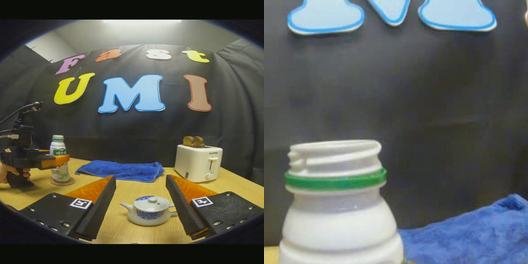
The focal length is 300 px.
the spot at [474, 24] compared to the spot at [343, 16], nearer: the spot at [343, 16]
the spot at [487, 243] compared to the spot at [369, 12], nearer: the spot at [487, 243]
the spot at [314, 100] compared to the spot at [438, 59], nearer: the spot at [314, 100]
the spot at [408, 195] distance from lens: 458 millimeters
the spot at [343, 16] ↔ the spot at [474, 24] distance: 239 millimeters
